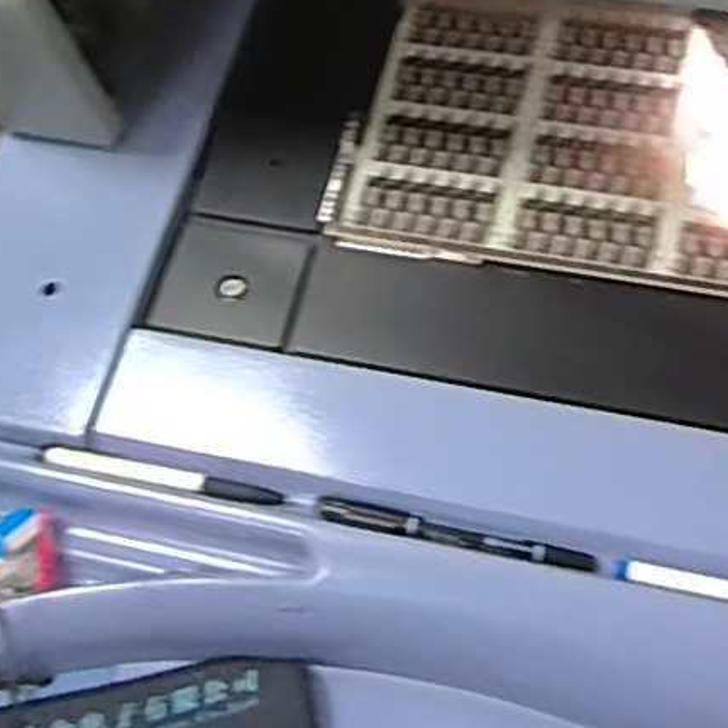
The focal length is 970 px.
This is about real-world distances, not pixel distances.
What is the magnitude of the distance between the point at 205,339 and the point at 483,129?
0.653 ft

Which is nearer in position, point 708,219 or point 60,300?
point 708,219

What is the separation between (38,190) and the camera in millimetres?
611

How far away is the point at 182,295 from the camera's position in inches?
21.77

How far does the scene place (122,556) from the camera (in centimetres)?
51.9

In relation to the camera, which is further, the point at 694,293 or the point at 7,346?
the point at 7,346

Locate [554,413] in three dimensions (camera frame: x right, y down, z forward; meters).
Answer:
(0.118, 0.031, 0.594)

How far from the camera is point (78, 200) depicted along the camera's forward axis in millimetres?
625

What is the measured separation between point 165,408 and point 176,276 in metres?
0.08

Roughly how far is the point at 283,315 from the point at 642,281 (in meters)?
0.20

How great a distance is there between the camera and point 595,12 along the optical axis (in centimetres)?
58.3

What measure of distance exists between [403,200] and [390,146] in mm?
38

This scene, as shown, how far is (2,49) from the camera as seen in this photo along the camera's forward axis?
551mm

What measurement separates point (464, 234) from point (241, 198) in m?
0.13

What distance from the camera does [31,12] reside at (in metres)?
0.51

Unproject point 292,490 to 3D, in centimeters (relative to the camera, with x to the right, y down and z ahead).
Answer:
(-3.6, 6.4, 49.7)

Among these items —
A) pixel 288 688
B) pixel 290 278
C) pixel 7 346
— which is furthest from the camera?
pixel 7 346

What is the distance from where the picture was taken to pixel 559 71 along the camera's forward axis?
570 millimetres

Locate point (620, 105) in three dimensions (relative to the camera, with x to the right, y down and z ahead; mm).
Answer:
(149, -150, 555)

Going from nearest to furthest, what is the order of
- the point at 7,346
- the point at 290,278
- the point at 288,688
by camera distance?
the point at 288,688, the point at 290,278, the point at 7,346

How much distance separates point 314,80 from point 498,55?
112mm

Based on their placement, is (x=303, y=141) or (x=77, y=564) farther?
(x=303, y=141)

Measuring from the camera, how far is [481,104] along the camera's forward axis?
0.57m
